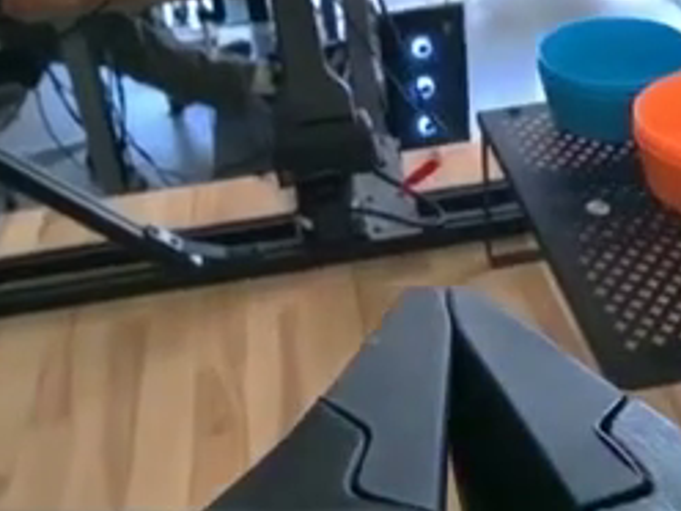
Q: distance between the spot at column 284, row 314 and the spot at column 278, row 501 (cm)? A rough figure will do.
Roughly 74 cm
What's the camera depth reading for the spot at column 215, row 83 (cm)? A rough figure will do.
Roughly 225 cm
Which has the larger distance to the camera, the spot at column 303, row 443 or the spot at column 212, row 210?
The spot at column 212, row 210
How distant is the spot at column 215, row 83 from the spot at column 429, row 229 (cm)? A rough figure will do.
Roughly 152 cm
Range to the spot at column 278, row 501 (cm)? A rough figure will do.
Roughly 6 cm
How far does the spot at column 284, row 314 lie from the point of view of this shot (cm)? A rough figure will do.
Roughly 80 cm
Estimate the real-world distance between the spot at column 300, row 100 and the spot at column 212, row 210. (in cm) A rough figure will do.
Roughly 24 cm
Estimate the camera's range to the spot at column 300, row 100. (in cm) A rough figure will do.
Roughly 75 cm
